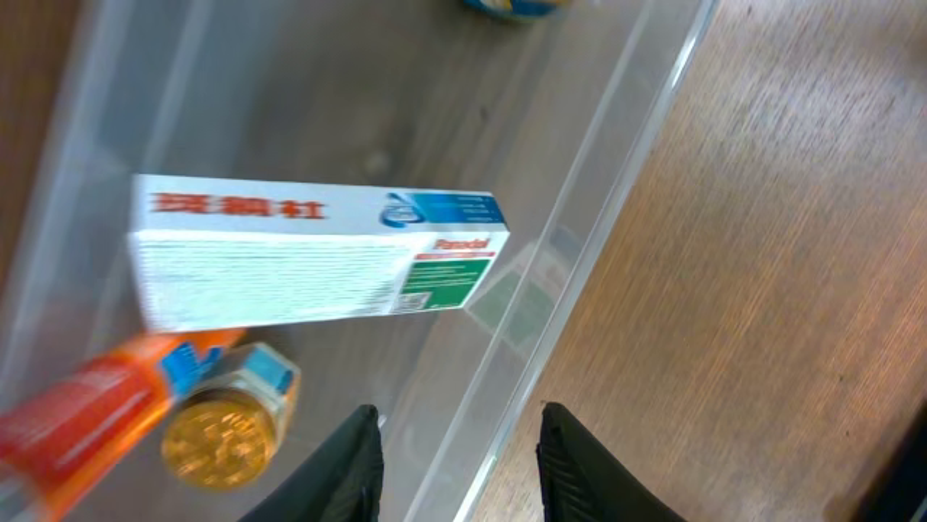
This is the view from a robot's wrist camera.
quick one: in the image, would the orange tube go down or up to get to the container at (x=400, y=93)?
Up.
Does a 100 mm forward stroke of the gripper carry the fingertips past the gold lid? Write 1 for yes and 0 for no.
1
Toward the orange tube: must the container at (x=400, y=93) shift left or right in the frame?
Left.
quick one: does the container at (x=400, y=93) move right or left to get to the gold lid?
Left.
The container at (x=400, y=93) doesn't move. Which direction in the frame, up or down, does the gold lid have to travel to reach it?
Up.
Which is true of the container at (x=400, y=93) compared with the orange tube: it is farther from the camera, or it is closer to the camera?
Farther.
